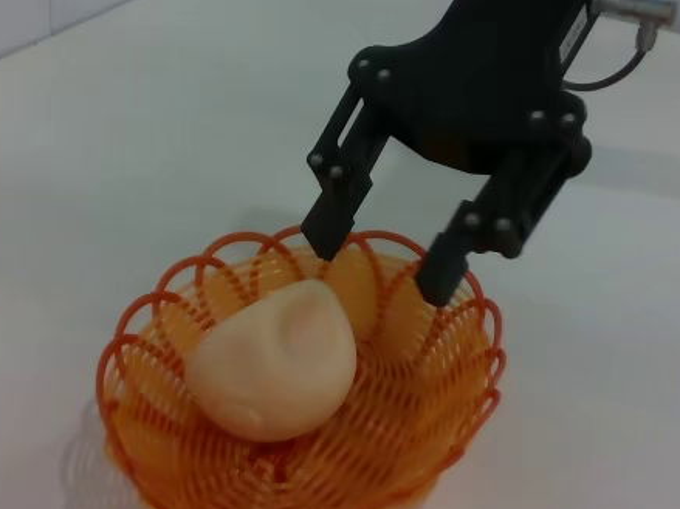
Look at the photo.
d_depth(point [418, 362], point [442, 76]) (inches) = 2.7
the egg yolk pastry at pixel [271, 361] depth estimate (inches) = 14.0
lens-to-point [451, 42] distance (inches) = 13.6
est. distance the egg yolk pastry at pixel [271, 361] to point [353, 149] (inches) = 3.4
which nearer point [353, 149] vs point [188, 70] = point [353, 149]
